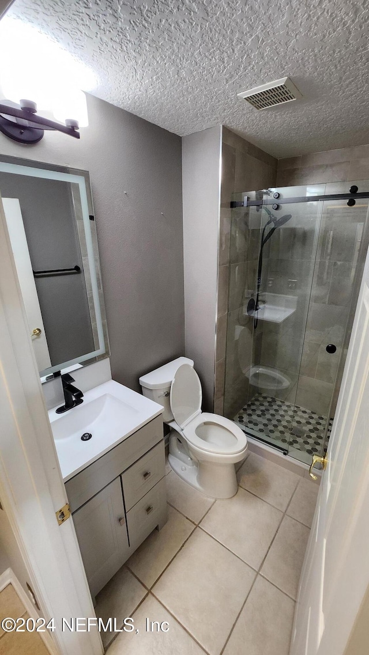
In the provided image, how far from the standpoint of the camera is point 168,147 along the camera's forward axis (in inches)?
67.2

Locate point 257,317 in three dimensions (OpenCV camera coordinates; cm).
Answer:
(68, -9, 245)

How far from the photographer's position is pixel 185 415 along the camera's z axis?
6.19 ft

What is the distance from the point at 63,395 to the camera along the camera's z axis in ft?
4.58

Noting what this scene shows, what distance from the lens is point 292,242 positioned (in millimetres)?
2236

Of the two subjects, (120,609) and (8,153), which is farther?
(120,609)

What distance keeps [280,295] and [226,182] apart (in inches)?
42.9

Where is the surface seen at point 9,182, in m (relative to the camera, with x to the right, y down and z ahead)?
(-0.71, -0.59, 1.07)

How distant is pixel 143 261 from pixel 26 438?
4.10 ft

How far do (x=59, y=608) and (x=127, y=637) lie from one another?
566 mm

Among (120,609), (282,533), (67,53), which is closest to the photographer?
(67,53)

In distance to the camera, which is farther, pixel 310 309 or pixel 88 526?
pixel 310 309

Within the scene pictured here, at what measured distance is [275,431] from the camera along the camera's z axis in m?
2.23

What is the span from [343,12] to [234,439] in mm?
1992

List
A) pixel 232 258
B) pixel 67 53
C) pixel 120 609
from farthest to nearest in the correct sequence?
pixel 232 258
pixel 120 609
pixel 67 53

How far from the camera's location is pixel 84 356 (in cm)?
146

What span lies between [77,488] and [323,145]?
8.59 ft

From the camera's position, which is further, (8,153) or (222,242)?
(222,242)

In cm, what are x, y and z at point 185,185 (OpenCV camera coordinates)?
(1, -100, 185)

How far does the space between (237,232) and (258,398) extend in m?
1.60

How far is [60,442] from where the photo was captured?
1215mm

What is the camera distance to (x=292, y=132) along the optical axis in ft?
5.59

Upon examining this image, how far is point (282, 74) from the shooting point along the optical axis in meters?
1.10
